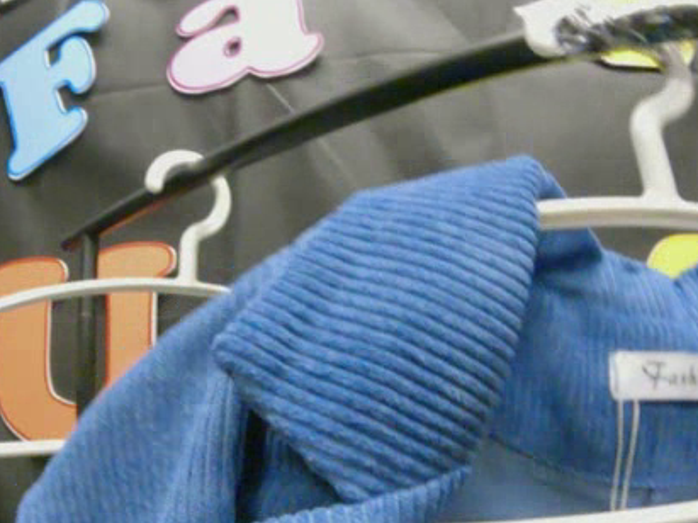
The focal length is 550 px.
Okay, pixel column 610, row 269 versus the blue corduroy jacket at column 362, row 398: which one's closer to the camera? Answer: blue corduroy jacket at column 362, row 398
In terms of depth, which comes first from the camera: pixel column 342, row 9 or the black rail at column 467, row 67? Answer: black rail at column 467, row 67
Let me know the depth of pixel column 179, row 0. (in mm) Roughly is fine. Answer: 692
